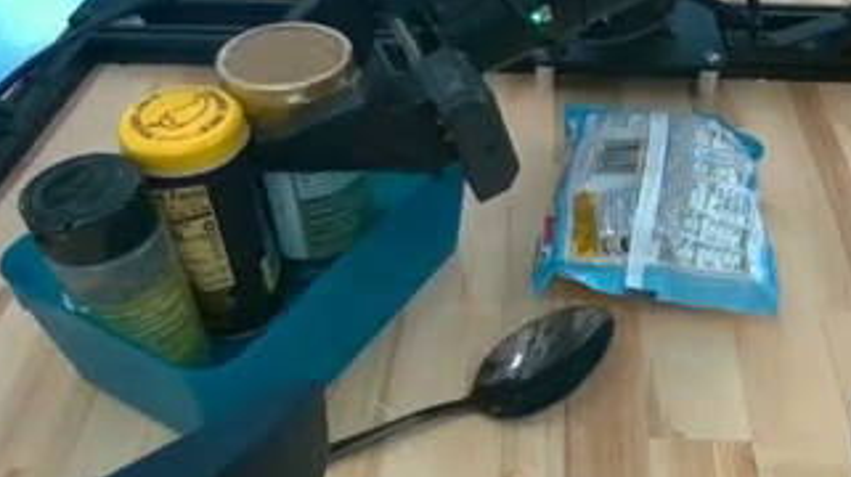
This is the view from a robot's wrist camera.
Prompt: If the dark-lidded jar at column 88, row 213 and the beef flavor ramen packet at column 656, row 223 swapped places, would the dark-lidded jar end up farther left in the picture? Format: JSON
Response: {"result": "no"}

Prompt: In which direction, leftward or rightward from the camera, would a sideways sweep of the dark-lidded jar bring it into contact with the beef flavor ramen packet at column 656, row 223? Format: JSON
Response: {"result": "rightward"}

